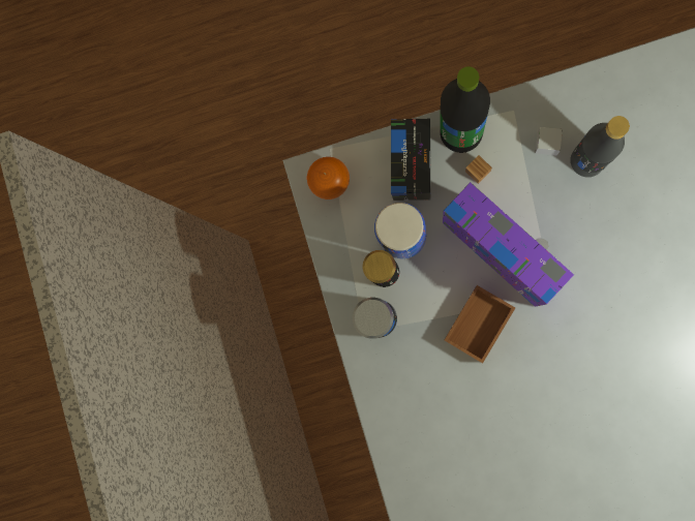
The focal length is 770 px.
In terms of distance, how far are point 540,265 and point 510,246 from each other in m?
0.05

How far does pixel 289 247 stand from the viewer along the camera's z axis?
2122mm

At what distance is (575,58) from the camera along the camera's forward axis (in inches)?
81.70

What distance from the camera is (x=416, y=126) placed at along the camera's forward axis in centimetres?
129.7

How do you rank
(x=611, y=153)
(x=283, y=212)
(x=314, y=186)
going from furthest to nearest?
(x=283, y=212) → (x=314, y=186) → (x=611, y=153)

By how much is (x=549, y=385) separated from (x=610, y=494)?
20.5 cm

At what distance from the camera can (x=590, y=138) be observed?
3.899ft

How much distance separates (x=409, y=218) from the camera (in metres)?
1.23

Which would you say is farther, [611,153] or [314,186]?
[314,186]

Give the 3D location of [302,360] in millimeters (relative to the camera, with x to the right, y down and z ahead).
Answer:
(-121, 269, 2091)

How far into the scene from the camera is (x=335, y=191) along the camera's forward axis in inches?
52.20

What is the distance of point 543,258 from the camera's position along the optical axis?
1183 millimetres

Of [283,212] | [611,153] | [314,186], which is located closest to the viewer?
[611,153]

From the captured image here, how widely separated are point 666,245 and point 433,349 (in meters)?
0.43

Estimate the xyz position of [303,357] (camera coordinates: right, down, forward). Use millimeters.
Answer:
(-118, 261, 2091)

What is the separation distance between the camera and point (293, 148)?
7.034ft

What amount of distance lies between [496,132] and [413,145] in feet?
0.55

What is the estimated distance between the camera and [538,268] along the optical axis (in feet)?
3.88

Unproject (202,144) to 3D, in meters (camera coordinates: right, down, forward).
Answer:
(-0.406, -0.325, 2.175)

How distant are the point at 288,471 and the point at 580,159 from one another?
977 millimetres

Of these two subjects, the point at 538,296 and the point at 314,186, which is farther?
the point at 314,186

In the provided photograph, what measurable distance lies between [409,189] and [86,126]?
4.211ft
